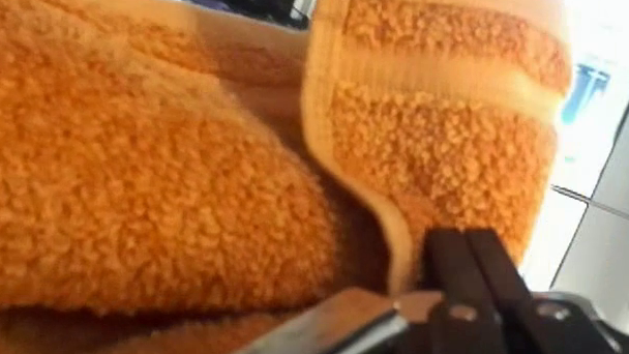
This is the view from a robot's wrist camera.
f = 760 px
point 315,229 depth value ... 153 millimetres
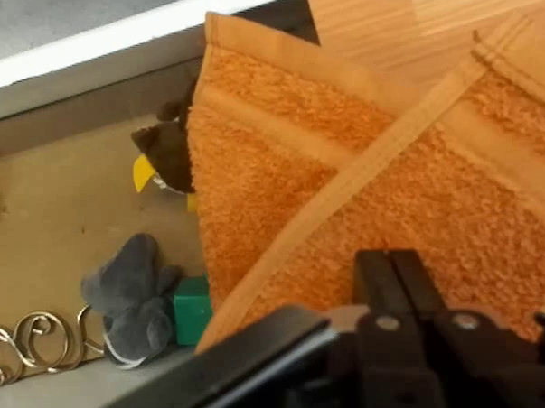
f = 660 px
point 444,164 depth value ... 178 millimetres
